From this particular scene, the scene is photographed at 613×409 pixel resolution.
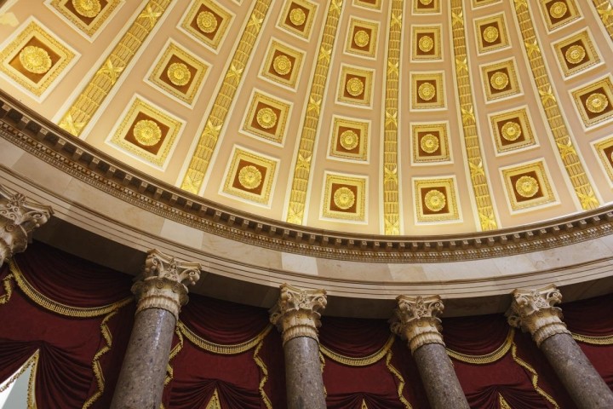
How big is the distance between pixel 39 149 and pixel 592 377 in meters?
11.4

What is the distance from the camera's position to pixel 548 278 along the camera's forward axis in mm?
11188

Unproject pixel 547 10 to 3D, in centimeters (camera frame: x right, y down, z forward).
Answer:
(728, -584, 1455)

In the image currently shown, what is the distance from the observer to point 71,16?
1109 cm

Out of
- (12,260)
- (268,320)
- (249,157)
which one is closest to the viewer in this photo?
(12,260)

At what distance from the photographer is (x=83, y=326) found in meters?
8.65

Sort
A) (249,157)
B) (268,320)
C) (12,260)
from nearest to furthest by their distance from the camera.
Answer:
(12,260), (268,320), (249,157)

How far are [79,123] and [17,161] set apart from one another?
7.17ft

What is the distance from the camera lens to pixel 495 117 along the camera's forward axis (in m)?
14.8

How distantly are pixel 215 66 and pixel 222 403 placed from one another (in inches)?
342

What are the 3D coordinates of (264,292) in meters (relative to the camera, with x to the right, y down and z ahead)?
(-0.91, 1.89, 10.37)

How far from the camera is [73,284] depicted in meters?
9.05

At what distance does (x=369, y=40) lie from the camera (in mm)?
15047

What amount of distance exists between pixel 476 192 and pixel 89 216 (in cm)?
1029

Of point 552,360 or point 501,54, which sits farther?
point 501,54

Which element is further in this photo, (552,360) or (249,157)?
(249,157)

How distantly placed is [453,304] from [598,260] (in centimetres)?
351

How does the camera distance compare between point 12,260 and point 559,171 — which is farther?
point 559,171

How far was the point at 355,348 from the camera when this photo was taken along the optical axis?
10.8 m

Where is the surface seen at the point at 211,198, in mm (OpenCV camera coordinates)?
(-2382, -160, 12102)

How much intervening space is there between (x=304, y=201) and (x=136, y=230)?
196 inches

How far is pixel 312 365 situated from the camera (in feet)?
29.5

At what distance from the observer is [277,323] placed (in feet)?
33.3
